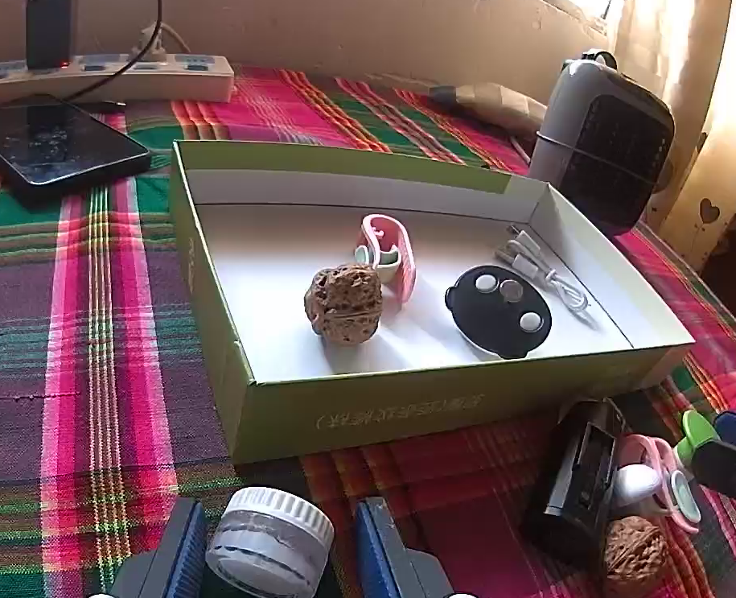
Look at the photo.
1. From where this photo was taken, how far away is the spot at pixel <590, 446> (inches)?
~6.2 in
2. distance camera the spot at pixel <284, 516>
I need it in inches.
~3.9 in
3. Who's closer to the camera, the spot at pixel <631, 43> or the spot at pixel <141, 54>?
the spot at pixel <141, 54>
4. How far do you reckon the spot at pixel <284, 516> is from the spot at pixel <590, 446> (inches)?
~4.5 in
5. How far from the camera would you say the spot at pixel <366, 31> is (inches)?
~21.5 in
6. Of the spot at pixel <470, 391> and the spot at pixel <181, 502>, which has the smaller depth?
the spot at pixel <181, 502>
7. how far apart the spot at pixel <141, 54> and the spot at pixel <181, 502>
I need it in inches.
~13.7 in
